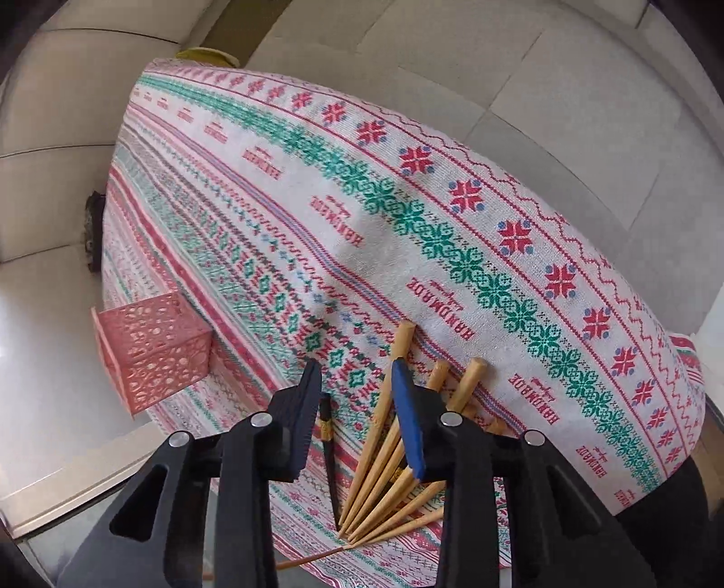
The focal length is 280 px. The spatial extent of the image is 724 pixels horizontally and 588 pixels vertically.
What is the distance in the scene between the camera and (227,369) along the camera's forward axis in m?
0.211

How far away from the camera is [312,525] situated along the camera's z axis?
0.743ft

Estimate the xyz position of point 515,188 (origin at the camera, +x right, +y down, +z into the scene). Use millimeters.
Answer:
(62, -44, 91)

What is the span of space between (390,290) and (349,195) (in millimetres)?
48

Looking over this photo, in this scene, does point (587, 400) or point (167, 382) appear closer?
point (587, 400)

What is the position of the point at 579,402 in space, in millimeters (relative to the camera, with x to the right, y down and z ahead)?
(102, 47, 91)

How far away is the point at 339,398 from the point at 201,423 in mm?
237

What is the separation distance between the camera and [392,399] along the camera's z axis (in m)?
0.135

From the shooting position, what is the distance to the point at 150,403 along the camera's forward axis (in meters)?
0.177

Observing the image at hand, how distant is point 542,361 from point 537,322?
0.059 ft

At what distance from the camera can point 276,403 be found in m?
0.088

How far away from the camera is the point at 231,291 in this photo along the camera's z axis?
0.183 meters

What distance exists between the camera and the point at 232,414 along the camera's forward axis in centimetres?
22.9

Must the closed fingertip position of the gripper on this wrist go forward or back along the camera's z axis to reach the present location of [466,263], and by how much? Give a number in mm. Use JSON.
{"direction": "back", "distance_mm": 23}

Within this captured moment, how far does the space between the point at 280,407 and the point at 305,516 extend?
24.2 centimetres

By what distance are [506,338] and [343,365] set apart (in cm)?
8.5

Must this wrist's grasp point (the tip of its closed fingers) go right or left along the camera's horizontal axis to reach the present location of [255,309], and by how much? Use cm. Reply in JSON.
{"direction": "left", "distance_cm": 6.7}

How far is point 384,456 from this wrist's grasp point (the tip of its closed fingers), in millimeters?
55

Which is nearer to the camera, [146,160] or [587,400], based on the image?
[587,400]

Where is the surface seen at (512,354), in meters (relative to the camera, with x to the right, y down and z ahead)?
(0.067, 0.024, 0.105)

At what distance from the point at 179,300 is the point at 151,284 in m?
0.078

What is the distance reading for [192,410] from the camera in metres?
0.281

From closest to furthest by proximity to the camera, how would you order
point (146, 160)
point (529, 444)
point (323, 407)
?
point (529, 444), point (323, 407), point (146, 160)

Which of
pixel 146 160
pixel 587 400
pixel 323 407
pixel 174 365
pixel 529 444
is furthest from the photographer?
pixel 146 160

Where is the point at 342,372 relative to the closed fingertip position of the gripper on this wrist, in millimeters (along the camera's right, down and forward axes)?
(-9, 4, 21)

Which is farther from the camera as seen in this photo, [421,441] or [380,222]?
[380,222]

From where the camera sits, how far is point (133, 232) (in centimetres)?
26.3
